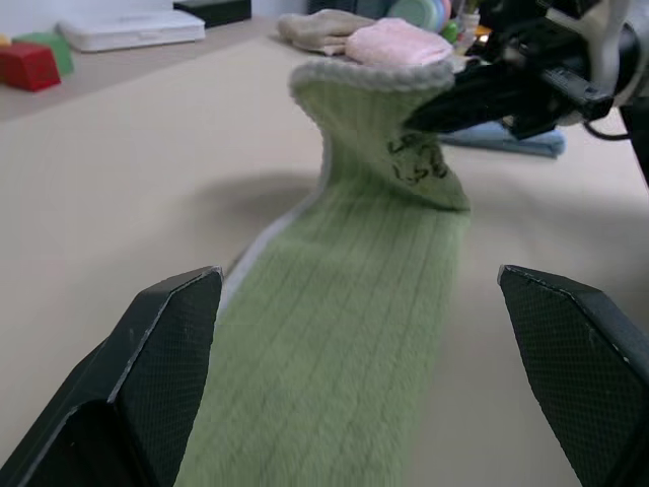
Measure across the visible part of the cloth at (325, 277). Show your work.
Real size ≈ 12.4 cm
Endpoints: (242, 257), (446, 308)
Size in the image = sqrt((446 - 242)^2 + (308 - 257)^2) = 210 px
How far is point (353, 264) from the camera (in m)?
0.247
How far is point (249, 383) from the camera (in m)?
0.179
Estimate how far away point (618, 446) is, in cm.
6.1
